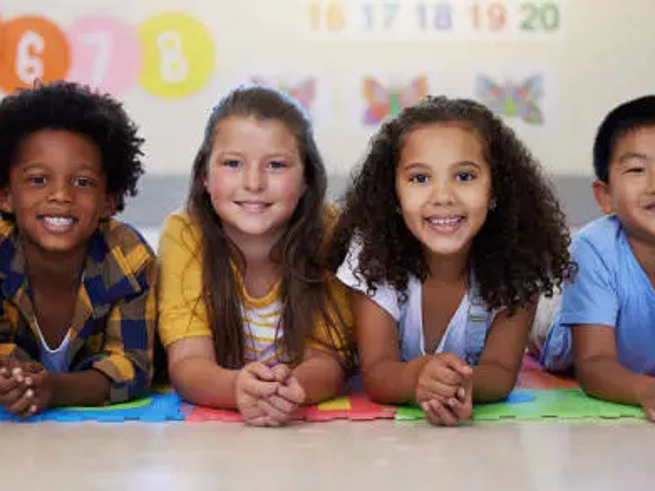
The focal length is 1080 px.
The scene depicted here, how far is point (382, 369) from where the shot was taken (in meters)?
1.82

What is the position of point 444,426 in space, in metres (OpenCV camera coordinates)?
(0.18, 0.28, 1.71)

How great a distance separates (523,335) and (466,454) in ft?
1.35

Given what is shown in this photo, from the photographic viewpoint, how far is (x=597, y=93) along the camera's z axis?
16.1ft

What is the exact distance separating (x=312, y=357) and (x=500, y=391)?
33 cm

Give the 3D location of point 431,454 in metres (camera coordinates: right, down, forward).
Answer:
(0.15, 0.29, 1.53)

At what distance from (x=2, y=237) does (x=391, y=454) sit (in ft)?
2.79

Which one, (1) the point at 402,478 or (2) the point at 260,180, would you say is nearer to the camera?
(1) the point at 402,478

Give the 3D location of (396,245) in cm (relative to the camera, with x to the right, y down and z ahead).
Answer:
(12, 0, 189)

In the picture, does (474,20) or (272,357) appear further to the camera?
(474,20)

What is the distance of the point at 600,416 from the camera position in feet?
5.87

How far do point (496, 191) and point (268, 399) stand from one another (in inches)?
21.5

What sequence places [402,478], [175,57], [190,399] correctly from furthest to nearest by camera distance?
[175,57] → [190,399] → [402,478]

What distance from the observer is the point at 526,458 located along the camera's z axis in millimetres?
1512

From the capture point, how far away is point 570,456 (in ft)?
5.00

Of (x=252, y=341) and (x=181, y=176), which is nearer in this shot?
(x=252, y=341)

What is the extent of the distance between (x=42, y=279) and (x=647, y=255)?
43.2 inches

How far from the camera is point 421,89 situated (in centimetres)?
485

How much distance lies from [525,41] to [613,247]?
9.88ft

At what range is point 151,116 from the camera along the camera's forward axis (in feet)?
15.6

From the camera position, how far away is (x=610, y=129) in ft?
6.48

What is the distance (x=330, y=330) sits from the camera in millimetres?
1954

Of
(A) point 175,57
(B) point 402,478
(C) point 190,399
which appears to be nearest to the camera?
(B) point 402,478
